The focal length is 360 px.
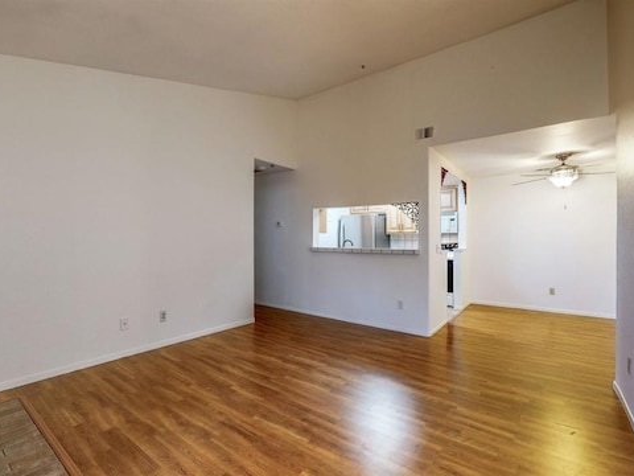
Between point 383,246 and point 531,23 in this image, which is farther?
point 383,246

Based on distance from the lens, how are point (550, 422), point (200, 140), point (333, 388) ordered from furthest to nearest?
1. point (200, 140)
2. point (333, 388)
3. point (550, 422)

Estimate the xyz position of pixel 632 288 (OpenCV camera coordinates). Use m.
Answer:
(2.11, 0.34, 2.44)

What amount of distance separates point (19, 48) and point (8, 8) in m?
0.51

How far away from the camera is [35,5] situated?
2.48 metres

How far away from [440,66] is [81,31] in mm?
3533

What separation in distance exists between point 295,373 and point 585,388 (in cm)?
238

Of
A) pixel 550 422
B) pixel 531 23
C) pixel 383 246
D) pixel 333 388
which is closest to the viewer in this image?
pixel 550 422

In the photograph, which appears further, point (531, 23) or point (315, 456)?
point (531, 23)

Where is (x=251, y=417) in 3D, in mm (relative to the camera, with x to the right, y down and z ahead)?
(-456, 1237, 2451)

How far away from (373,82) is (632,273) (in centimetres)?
345

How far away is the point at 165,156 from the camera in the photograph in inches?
156

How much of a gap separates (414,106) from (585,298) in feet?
12.8

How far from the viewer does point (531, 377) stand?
312cm

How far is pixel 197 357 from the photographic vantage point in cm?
358

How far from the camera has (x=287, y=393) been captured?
281 cm

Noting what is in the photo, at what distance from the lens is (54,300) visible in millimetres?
3184

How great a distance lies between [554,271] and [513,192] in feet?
4.58

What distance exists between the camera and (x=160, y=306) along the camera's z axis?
3930 mm

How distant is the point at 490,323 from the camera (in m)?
4.96

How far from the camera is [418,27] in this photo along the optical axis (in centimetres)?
342

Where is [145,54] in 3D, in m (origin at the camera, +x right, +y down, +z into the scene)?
(-1.64, -1.75, 3.36)

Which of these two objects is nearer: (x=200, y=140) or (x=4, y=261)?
(x=4, y=261)
